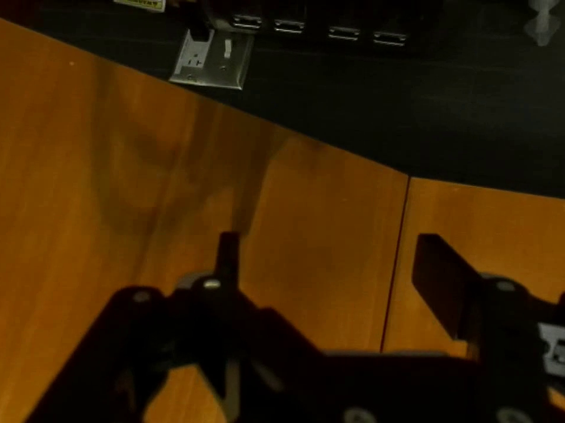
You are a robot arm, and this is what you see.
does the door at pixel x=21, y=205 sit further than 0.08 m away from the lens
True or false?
true
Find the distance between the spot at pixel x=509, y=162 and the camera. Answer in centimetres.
55.8 cm
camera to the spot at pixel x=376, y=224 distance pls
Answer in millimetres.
204 mm
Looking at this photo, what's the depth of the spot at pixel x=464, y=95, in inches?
23.0 in
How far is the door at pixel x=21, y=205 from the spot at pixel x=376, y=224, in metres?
0.149 m
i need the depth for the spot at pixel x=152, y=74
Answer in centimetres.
67.0 cm
